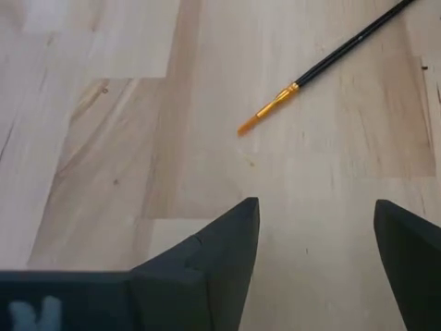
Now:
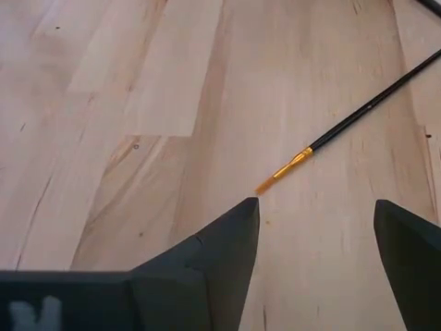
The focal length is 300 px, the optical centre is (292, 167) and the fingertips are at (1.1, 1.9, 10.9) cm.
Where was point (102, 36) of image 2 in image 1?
out of view
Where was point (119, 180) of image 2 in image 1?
[89, 127]
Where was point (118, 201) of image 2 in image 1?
[89, 148]
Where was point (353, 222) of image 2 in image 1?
[343, 162]
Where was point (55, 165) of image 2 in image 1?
[17, 112]
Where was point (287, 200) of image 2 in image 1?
[271, 140]
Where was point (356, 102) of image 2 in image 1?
[345, 33]
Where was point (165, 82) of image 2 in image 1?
[132, 21]
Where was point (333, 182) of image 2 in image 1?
[321, 119]
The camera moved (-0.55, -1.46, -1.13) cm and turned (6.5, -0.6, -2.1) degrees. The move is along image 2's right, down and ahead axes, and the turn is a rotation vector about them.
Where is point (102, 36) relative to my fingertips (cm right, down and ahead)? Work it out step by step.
Same point in image 1: out of view, so can't triangulate
Depth by eye ≈ 22.5 cm
Right of the camera ≈ -14.5 cm
Down from the camera ≈ -9.9 cm
Offset = (right, down, depth) - fingertips = (-14.5, -9.9, 22.5) - (1.1, 1.9, 10.9) = (-15.6, -11.8, 11.6) cm
If I closed now, would that point be between the fingertips? no
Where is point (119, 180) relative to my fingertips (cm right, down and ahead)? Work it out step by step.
Same point in image 1: (89, 127)
Lens distortion: small
With the camera's turn undone = (89, 127) rotated by (-6.5, 0.6, 2.1) degrees = (96, 154)
Disparity in y = 154 - 180 = -26 px
Pixels from centre = 154 - 167 = -13 px
Depth = (focal length * move down - pixels from centre * move ahead) / disparity = (300 * (-1.46) - (-13) * (-1.13)) / (-26) = (-438 - 14.69) / (-26) = -452.69 / (-26) = 17.4 cm
Right of the camera = (x - centre x) * depth / focal length = (119 - 292) * 17.4 / 300 = -10.0 cm
Down from the camera = (y - centre y) * depth / focal length = (180 - 167) * 17.4 / 300 = 0.8 cm
Offset = (right, down, depth) - fingertips = (-10.0, 0.8, 17.4) - (1.1, 1.9, 10.9) = (-11.1, -1.1, 6.5) cm
If I closed now, would that point be between the fingertips? no
